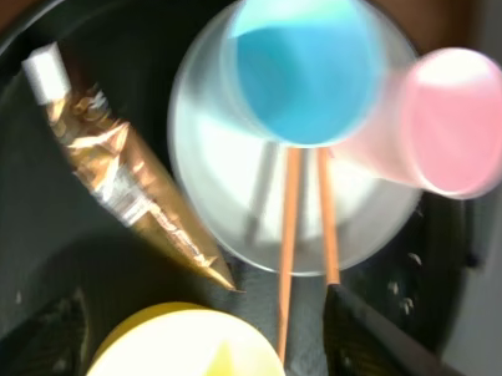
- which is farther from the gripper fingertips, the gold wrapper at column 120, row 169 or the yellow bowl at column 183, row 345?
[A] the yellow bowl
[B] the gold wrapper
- [A]
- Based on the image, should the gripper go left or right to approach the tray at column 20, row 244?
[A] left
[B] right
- [A]
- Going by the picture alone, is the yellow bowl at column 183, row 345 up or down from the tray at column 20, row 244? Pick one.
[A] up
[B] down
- [B]
